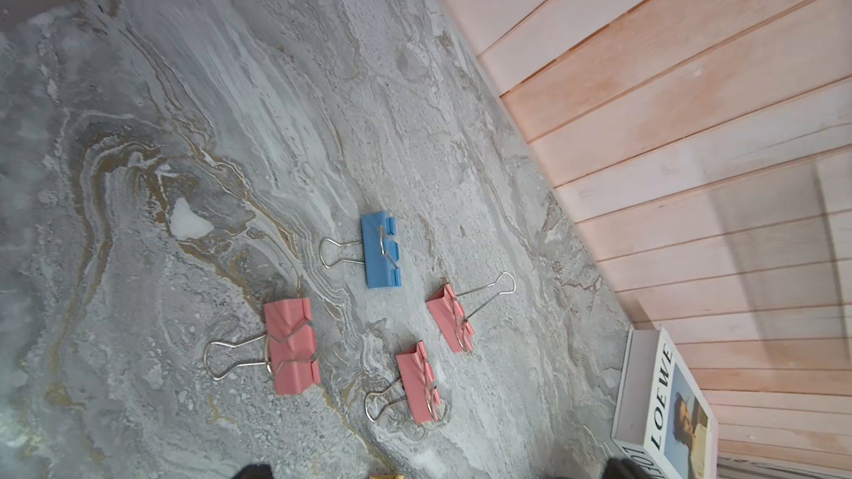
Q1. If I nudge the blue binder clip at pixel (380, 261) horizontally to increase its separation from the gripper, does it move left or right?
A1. Left.

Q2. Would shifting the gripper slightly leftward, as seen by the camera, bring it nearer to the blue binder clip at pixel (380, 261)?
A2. Yes.

